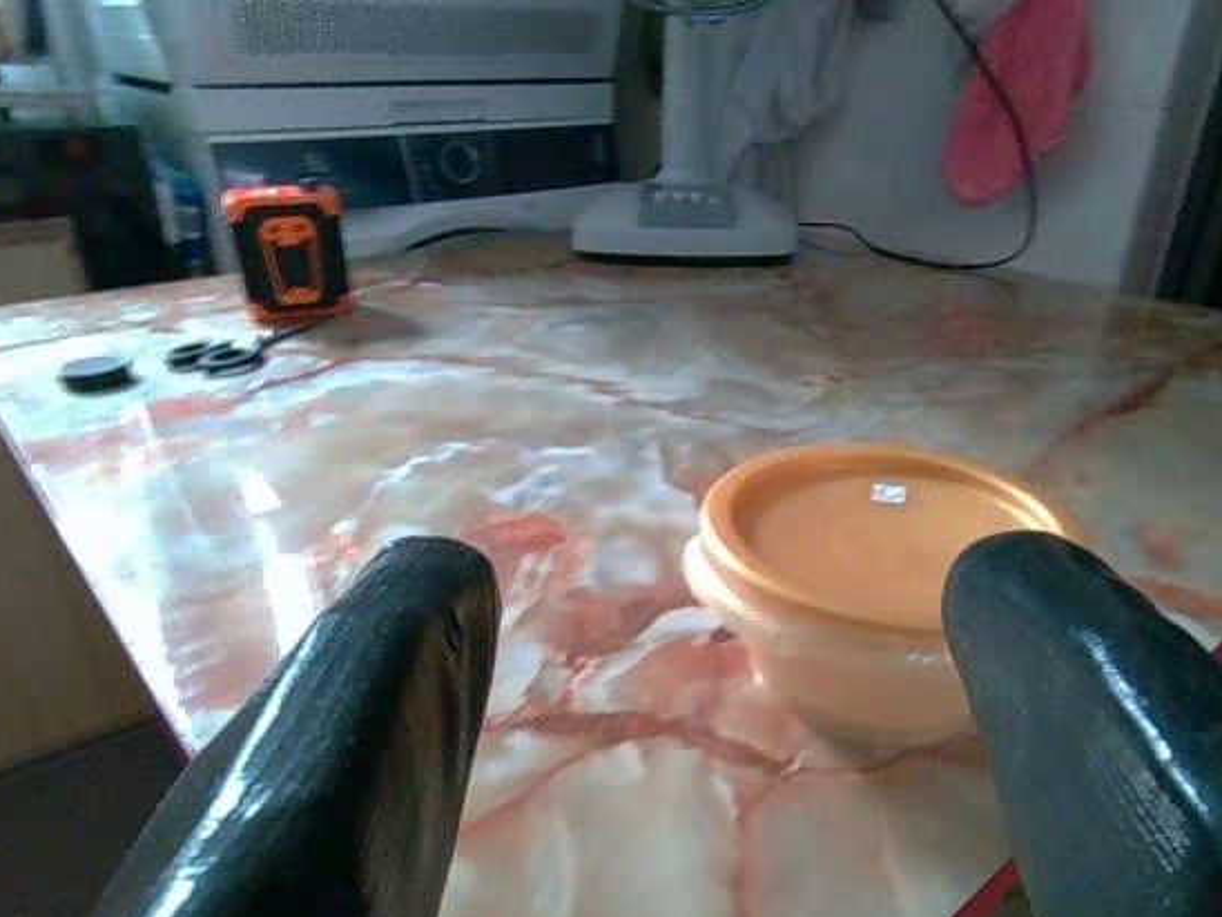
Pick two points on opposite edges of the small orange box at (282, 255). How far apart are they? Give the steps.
Physical size ~ 7.4 cm
Edges: (240, 261), (341, 247)
Size in the image = sqrt((341 - 240)**2 + (261 - 247)**2) = 102 px
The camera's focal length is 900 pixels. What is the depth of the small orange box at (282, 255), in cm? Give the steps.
Distance = focal length * physical size / size in the image = 900 * 7.4 / 102 = 65.3 cm
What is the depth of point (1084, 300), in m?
0.808
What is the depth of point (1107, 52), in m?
0.864
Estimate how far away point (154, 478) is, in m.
0.446
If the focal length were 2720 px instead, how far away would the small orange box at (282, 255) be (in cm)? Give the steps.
Distance = focal length * physical size / size in the image = 2720 * 7.4 / 102 = 197.3 cm
